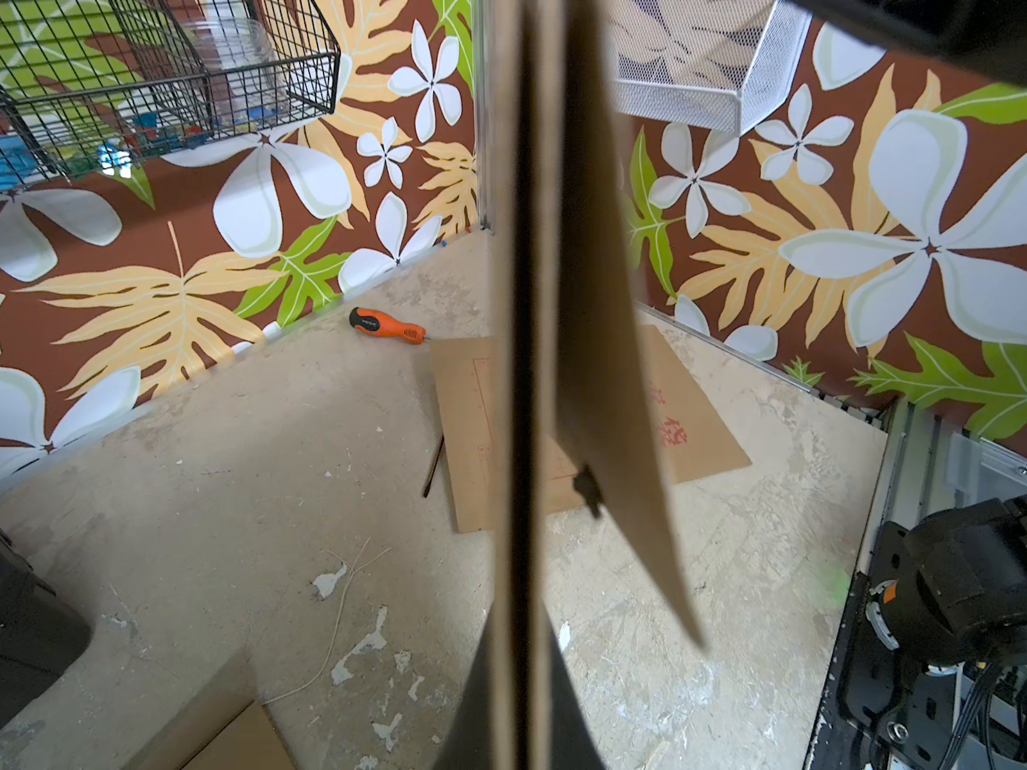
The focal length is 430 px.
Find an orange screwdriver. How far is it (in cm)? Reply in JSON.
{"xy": [373, 322], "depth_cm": 59.9}
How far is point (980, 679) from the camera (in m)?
0.33
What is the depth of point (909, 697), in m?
0.35
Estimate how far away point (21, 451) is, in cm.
47.7
